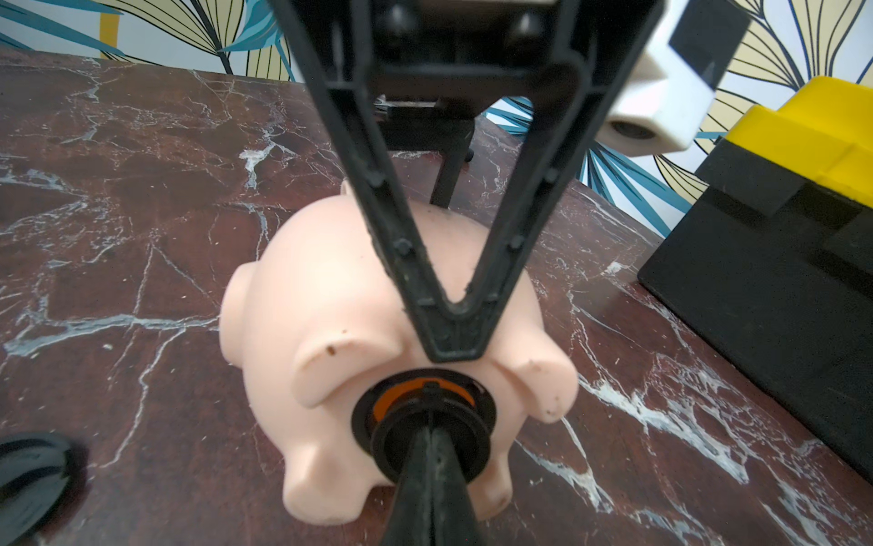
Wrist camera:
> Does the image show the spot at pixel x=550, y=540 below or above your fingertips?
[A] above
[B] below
[B]
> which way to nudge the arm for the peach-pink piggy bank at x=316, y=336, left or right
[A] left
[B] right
[A]
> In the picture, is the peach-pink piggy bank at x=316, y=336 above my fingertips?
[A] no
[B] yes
[B]
